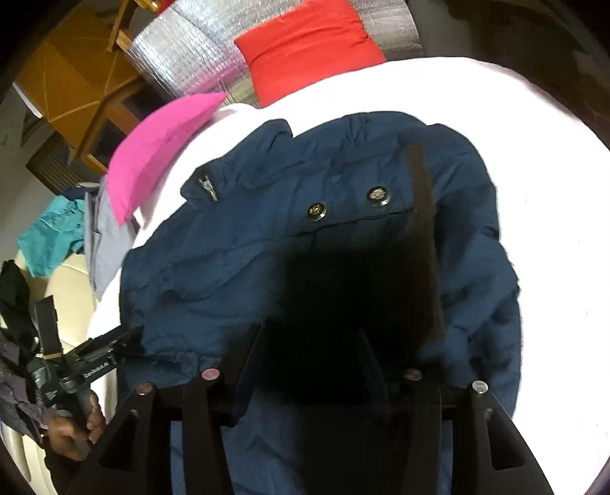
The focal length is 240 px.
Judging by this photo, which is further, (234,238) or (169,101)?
(169,101)

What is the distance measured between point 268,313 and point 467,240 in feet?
0.402

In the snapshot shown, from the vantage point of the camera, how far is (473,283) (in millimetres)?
95

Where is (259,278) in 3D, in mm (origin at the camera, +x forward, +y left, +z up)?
(154, 33, -8)

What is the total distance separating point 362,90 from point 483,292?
41.7 centimetres

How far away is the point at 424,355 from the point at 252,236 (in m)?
0.139

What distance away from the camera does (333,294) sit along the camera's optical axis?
0.133 metres

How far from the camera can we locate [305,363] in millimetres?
127

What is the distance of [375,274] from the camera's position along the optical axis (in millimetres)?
124

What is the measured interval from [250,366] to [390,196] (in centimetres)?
12.1

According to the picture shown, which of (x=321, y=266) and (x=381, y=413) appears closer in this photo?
(x=381, y=413)

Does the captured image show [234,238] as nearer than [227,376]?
No

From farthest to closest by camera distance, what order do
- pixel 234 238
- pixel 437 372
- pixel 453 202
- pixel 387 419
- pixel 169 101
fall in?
pixel 169 101 → pixel 234 238 → pixel 453 202 → pixel 437 372 → pixel 387 419

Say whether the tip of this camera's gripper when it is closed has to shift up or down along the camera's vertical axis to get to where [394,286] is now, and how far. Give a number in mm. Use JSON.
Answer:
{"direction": "up", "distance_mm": 26}

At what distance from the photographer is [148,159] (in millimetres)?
396

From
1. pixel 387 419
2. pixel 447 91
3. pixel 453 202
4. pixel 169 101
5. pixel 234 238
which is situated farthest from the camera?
pixel 169 101

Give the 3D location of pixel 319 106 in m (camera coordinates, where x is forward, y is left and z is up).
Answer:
(0.358, -0.019, 0.296)

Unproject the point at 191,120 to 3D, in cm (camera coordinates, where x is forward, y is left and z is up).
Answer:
(39.2, 25.8, 32.3)

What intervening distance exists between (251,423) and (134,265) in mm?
322

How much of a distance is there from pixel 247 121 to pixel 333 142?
0.395 m

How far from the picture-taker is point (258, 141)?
10.53 inches

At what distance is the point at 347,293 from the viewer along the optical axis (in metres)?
0.129

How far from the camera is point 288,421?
0.120 meters

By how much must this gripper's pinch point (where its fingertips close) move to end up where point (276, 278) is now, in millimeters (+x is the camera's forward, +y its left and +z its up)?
(21, 22, 29)

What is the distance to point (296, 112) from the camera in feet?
1.262

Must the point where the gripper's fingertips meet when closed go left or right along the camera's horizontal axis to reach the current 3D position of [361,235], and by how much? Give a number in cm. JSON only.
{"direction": "right", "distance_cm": 3.0}

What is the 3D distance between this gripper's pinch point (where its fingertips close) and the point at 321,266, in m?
0.039
